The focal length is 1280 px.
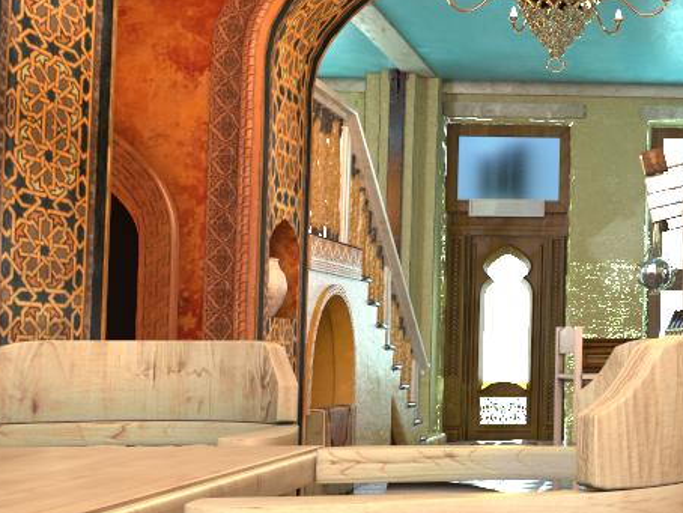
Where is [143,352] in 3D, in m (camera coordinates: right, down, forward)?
(-0.38, 0.20, 2.92)

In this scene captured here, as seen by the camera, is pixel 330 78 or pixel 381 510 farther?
pixel 330 78

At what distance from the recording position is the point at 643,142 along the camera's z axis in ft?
51.6

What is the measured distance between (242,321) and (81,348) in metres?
5.59

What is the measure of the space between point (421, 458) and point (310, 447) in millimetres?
200

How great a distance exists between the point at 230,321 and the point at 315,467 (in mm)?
6576

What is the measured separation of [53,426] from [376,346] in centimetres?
894

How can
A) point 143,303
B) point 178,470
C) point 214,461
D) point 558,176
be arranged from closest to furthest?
point 178,470 < point 214,461 < point 143,303 < point 558,176

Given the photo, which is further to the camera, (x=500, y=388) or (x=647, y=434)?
(x=500, y=388)

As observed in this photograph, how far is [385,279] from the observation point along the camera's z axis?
494 inches

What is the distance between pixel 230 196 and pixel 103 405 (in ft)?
18.9

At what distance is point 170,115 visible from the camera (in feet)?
28.8

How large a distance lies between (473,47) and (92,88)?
8512 millimetres

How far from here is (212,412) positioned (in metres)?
2.85

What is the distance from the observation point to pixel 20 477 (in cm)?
172

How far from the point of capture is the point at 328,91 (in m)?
10.2

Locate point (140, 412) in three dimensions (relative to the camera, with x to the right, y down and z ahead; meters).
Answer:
(-0.38, 0.32, 2.91)

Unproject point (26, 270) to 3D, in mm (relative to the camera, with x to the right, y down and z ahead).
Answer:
(-1189, 62, 5885)

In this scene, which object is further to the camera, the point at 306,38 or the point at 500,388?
the point at 500,388

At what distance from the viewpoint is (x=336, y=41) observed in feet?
48.2

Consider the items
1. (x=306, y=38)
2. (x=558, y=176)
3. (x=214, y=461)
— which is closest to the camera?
(x=214, y=461)

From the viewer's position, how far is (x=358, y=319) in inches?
439

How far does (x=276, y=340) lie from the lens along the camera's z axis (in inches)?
355
